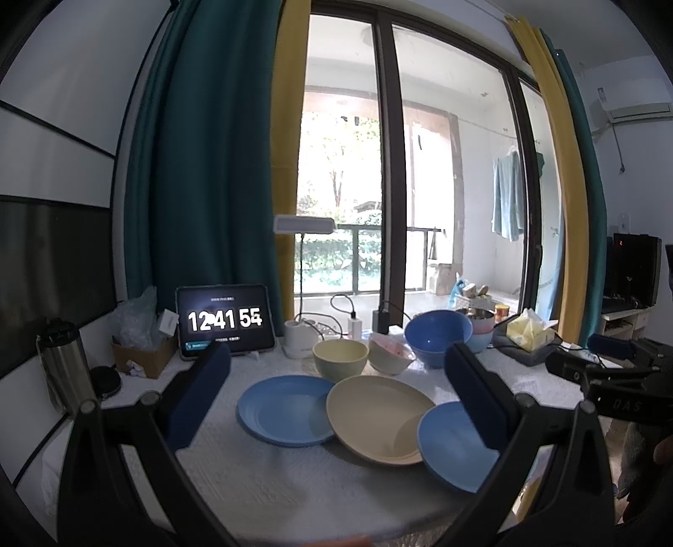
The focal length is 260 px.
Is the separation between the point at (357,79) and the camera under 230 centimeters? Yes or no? Yes.
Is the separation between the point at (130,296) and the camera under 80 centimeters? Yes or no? Yes.
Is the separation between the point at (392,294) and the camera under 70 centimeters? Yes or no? No.
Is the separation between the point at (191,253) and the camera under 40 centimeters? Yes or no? No.
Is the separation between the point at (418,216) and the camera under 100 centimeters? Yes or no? No.
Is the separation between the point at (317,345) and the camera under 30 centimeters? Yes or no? No.
